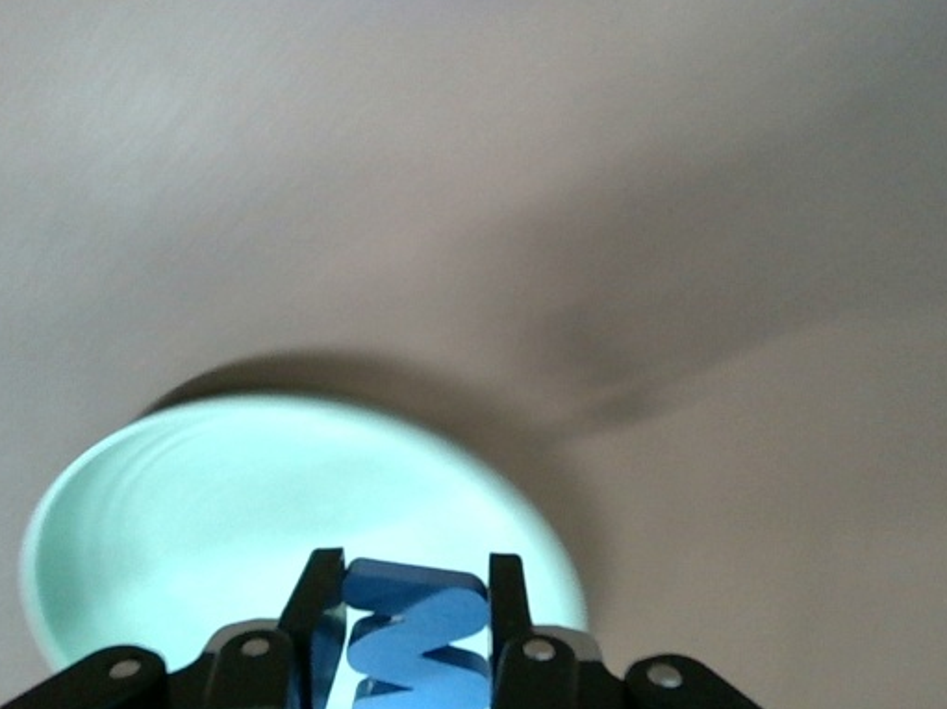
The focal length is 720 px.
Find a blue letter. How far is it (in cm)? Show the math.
Pixel: (412, 650)
Edges: (348, 646), (466, 639)
Span in the image = √((466 − 348)² + (646 − 639)²) = 118 px
Actual span ≈ 2.5 cm
Distance from the camera = focal length × actual span ÷ span in the image = 720 × 2.5 ÷ 118 = 15.3 cm
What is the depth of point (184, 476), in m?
0.254
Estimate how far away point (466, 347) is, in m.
0.234
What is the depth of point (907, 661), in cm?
28.4
